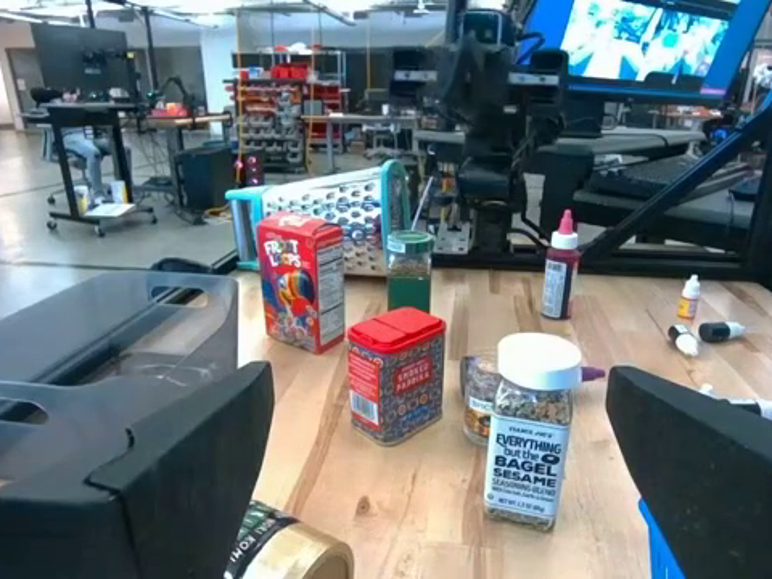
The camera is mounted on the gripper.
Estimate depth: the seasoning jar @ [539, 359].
299 millimetres
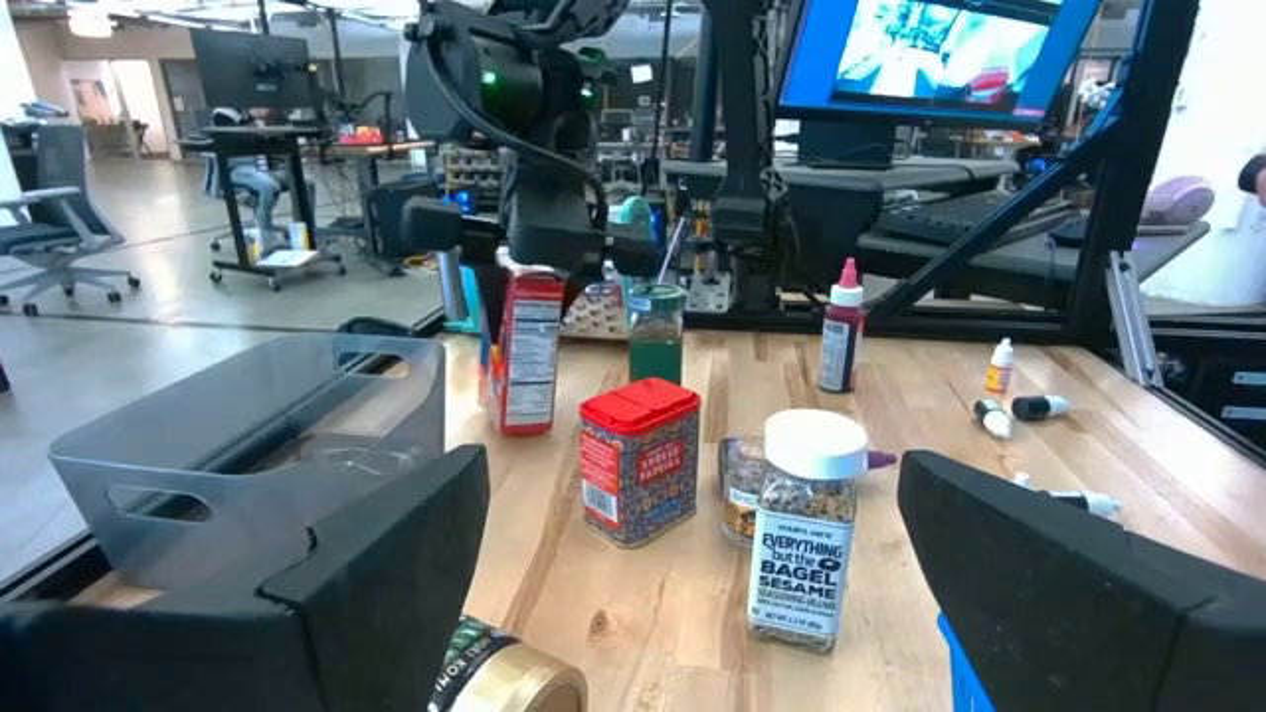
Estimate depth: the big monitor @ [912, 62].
1059 millimetres
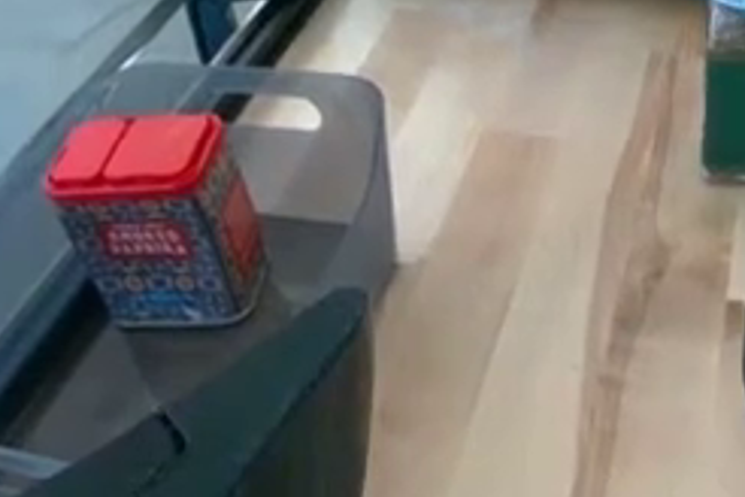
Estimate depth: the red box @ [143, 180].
374 millimetres
